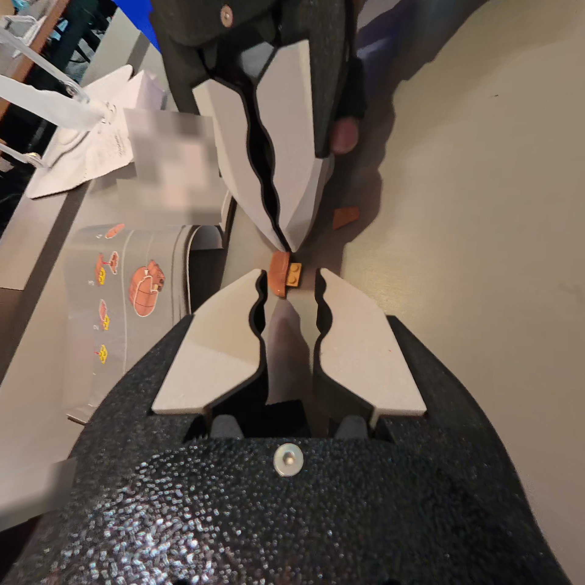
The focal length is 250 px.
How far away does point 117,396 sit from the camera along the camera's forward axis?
2.52 inches

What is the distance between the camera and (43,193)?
1.177 feet

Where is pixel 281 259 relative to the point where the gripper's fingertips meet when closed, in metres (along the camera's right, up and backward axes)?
(-0.007, 0.012, -0.025)

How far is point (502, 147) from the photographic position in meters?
0.138

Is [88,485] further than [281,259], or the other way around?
[281,259]

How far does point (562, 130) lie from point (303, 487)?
20.3 centimetres

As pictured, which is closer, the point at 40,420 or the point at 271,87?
the point at 271,87

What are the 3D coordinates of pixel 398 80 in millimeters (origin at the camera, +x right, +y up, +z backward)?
(78, 155, -180)

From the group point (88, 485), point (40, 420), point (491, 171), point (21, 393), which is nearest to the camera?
point (88, 485)

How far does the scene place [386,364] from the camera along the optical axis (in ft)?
0.243

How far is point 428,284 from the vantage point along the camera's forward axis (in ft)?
0.435

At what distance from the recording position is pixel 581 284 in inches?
4.27

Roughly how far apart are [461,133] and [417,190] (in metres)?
0.044

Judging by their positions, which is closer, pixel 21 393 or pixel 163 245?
pixel 163 245

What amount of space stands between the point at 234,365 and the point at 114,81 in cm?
53.6

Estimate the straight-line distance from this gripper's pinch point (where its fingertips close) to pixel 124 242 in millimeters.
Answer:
131

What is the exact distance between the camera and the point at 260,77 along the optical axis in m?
0.107

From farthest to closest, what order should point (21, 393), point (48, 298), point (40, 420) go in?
1. point (48, 298)
2. point (21, 393)
3. point (40, 420)

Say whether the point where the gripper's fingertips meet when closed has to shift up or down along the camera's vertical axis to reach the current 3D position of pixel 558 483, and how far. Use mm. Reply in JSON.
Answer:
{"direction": "down", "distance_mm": 84}

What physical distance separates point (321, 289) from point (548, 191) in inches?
4.95

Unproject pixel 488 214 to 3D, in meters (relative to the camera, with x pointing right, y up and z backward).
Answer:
(0.105, 0.042, -0.131)

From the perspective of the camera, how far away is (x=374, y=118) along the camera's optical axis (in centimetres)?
17.8

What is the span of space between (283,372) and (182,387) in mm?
88

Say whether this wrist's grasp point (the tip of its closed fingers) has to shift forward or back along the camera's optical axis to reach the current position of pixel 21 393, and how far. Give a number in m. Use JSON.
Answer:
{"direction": "forward", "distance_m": 0.099}

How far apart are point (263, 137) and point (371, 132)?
0.088m

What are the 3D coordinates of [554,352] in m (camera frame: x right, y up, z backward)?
(0.113, -0.026, -0.105)

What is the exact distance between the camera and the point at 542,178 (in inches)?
4.97
